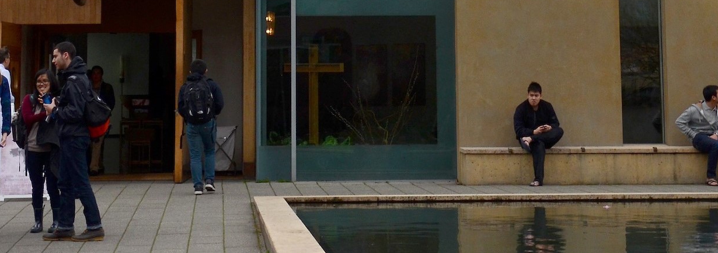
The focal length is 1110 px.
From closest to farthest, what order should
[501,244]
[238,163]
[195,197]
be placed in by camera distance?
[501,244]
[195,197]
[238,163]

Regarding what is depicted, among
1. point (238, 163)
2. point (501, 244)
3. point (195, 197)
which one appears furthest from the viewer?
point (238, 163)

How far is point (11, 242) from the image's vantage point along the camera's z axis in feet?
30.6

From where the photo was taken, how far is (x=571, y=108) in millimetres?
15058

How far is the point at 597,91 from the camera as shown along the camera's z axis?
49.6 ft

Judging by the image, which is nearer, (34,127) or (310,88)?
(34,127)

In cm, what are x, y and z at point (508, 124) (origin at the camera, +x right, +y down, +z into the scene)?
(198, -3, 1500)

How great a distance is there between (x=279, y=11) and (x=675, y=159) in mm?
5615

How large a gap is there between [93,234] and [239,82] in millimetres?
8316

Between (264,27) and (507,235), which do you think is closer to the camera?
(507,235)

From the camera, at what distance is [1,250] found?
8829 millimetres

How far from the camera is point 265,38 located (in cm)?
1519

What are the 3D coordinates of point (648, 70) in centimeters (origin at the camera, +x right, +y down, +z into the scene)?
(396, -77, 1551)

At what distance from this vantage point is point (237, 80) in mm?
17405

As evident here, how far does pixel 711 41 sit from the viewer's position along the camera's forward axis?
15292mm

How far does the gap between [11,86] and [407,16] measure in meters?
5.49

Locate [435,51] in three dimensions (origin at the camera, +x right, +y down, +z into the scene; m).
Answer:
(1.05, -1.03, 15.27)

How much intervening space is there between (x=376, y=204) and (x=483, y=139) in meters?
3.18

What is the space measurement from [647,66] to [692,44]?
661 millimetres

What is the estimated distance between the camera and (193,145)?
526 inches

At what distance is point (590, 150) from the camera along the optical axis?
48.4ft

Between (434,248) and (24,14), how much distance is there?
8921 mm

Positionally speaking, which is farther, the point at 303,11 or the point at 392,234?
the point at 303,11
